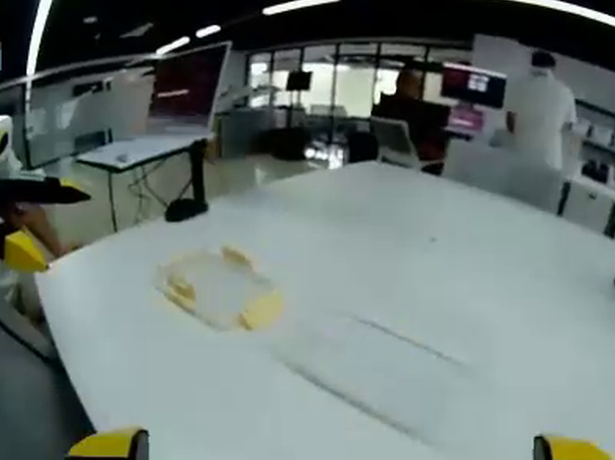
Query: depth from camera for the surface at column 174, row 335
Use a full sentence.
Result: Measured from the camera, the surface at column 174, row 335 is 33.5 cm away.
Query: depth from camera for the surface at column 582, row 429
Use a full sentence.
Result: Measured from the camera, the surface at column 582, row 429 is 19.5 cm away.
Query: depth from camera for the surface at column 74, row 287
Use a full sentence.
Result: Measured from the camera, the surface at column 74, row 287 is 42.2 cm away.
Query: depth from camera for the surface at column 550, row 257
Use a full sentence.
Result: Measured from the camera, the surface at column 550, row 257 is 55.7 cm away.
Query: depth from camera for the surface at column 280, row 305
Use a full sentence.
Result: Measured from the camera, the surface at column 280, row 305 is 39.0 cm away.
Query: depth from camera for the surface at column 412, row 176
Use a full sentence.
Result: Measured from the camera, the surface at column 412, row 176 is 108.9 cm away.
Query: What's the distance to the surface at column 576, row 282 from the camera position? Use a full sentence.
Result: Along the camera's viewing axis, the surface at column 576, row 282 is 46.4 cm out.
Query: distance from the surface at column 412, row 176 to the surface at column 576, row 282? Use a full sentence.
Result: The vector from the surface at column 412, row 176 to the surface at column 576, row 282 has a length of 69.5 cm.
